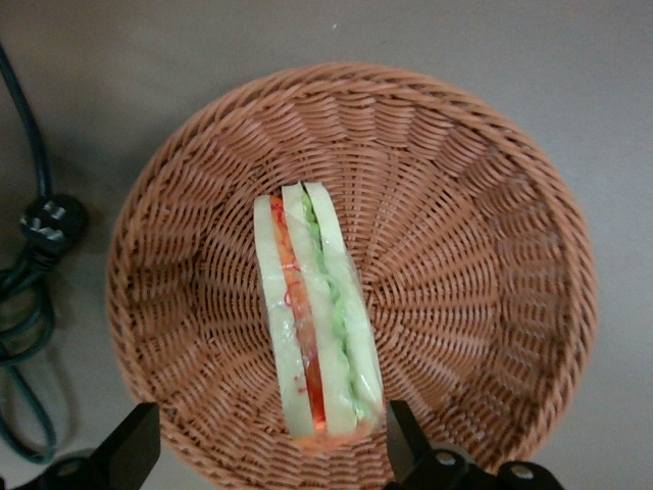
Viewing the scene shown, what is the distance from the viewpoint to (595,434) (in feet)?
0.967

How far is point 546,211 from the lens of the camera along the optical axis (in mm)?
229

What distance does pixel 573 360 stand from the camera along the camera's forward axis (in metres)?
0.233

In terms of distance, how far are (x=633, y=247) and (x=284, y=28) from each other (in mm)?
276

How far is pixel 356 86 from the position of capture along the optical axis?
21.7 cm

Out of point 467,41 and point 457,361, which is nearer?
point 467,41

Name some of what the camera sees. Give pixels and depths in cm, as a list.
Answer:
- sandwich [318,316]: 20.4 cm
- basket [490,255]: 25.8 cm

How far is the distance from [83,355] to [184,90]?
8.36 inches

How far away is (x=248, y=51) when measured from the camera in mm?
257

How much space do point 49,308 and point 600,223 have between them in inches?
15.54

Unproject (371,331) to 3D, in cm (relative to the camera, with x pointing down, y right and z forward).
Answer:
(4.2, 2.2, 20.8)

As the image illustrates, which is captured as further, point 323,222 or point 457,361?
point 457,361

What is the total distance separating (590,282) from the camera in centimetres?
22.7

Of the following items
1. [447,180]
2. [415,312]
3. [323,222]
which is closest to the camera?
[323,222]

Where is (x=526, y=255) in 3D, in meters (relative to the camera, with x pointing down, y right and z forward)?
(0.003, 0.122, 0.244)

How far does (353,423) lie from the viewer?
198 mm

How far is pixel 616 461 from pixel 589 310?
15.7cm

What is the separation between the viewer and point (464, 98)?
0.709 feet
